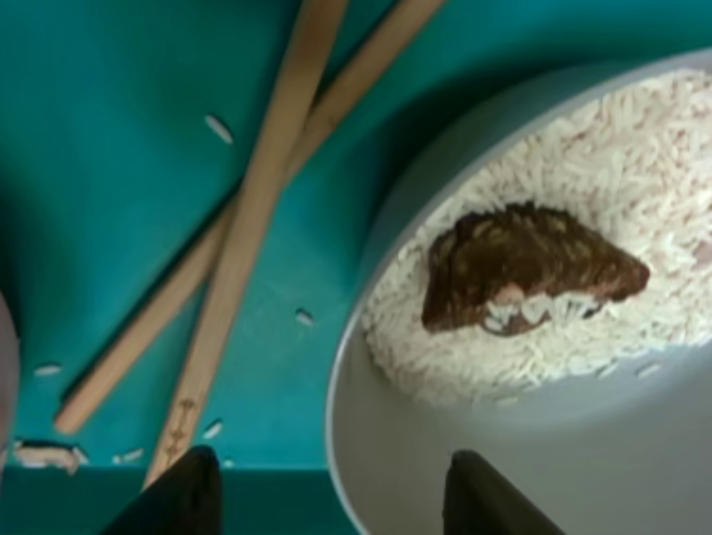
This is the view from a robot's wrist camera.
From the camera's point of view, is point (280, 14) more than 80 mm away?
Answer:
yep
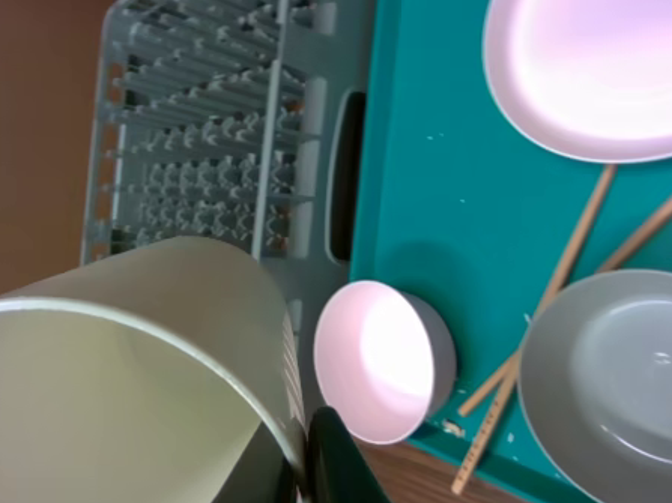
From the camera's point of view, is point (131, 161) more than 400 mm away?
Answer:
yep
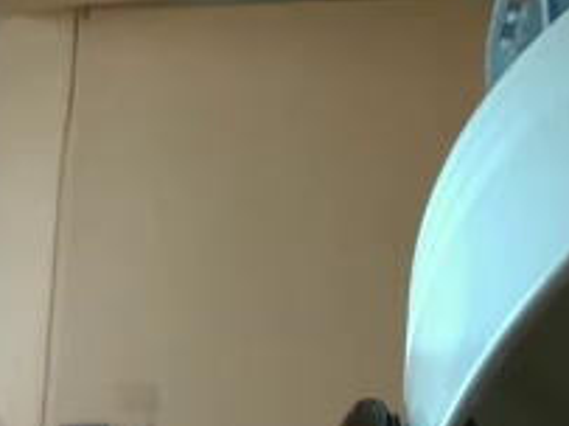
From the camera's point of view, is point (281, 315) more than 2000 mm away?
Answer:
nope
